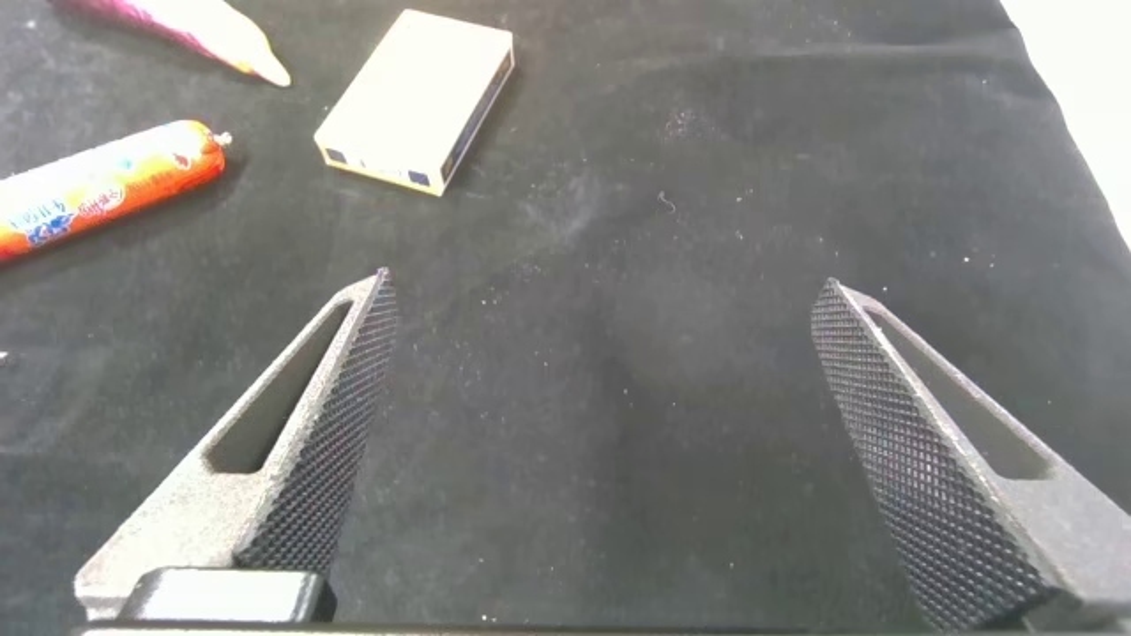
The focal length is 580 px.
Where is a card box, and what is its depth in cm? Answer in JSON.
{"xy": [419, 101], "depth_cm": 26.2}
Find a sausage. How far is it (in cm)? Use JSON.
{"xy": [106, 186], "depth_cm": 24.7}
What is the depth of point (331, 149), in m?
0.26
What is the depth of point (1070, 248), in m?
0.24
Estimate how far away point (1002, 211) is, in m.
0.25
